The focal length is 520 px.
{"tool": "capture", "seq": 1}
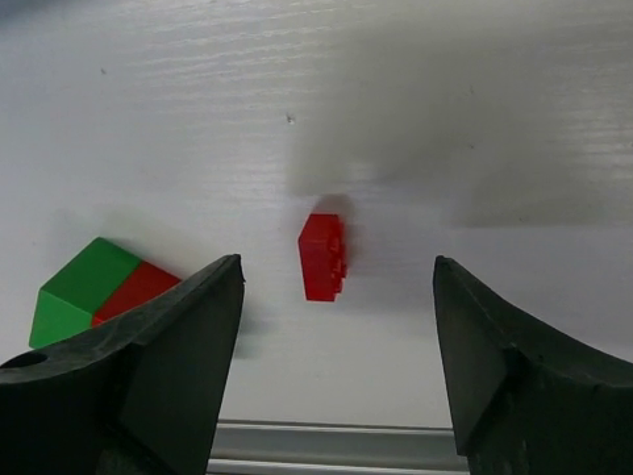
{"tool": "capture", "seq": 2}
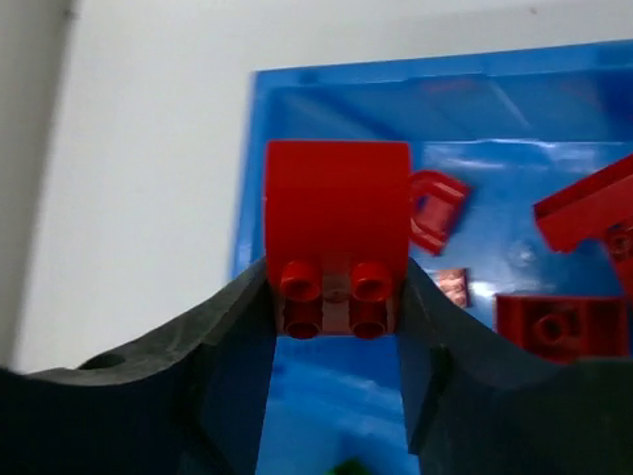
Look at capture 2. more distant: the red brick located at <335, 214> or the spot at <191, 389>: red brick located at <335, 214>
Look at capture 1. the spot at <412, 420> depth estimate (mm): 213
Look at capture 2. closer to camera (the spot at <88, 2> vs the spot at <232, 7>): spot at <232, 7>
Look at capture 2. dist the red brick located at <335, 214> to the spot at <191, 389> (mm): 53
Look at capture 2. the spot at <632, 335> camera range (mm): 246
